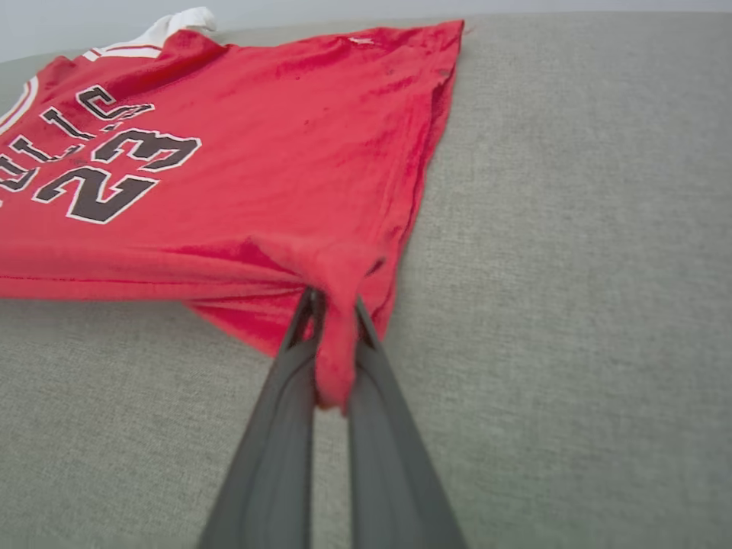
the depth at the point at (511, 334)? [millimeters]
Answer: Approx. 162 millimeters
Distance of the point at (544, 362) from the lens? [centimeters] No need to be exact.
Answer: Approx. 16 centimeters
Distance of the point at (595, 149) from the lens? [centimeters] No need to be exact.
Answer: Approx. 21 centimeters
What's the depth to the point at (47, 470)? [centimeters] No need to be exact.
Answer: Approx. 15 centimeters
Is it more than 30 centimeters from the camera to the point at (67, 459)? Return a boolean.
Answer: False
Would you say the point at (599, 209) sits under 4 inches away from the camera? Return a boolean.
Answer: False
